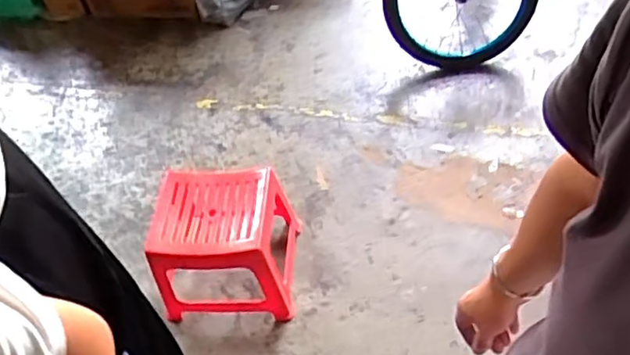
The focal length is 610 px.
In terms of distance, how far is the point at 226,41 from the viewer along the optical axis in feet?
7.39

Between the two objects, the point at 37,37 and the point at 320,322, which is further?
the point at 37,37

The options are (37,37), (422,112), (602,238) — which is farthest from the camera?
(37,37)

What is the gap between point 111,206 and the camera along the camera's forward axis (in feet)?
6.03

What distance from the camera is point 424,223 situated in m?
1.64

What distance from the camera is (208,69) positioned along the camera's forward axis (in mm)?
2182

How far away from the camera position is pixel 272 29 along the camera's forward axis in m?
2.25

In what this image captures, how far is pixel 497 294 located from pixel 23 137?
6.116ft

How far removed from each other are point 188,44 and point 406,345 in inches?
53.81

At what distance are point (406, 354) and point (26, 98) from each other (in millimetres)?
1584

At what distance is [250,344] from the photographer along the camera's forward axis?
151.4 cm

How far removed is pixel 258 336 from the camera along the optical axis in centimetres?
153.1

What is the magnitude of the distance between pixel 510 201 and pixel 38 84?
5.470 feet

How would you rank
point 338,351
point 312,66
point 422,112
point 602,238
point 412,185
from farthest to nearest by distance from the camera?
1. point 312,66
2. point 422,112
3. point 412,185
4. point 338,351
5. point 602,238

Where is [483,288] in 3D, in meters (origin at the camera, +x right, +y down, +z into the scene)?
(0.187, 0.123, 0.682)

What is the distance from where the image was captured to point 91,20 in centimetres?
221.1

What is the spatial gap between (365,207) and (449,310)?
36.6 cm

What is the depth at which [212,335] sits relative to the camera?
1.52 metres

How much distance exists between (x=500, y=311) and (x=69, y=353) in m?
0.45

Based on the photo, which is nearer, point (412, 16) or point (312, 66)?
point (412, 16)

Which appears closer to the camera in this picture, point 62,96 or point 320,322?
point 320,322

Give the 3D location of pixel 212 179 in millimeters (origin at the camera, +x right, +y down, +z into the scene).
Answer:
(-248, 5, 1497)

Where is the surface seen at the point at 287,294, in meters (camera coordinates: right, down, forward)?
(-0.068, 0.288, 1.515)
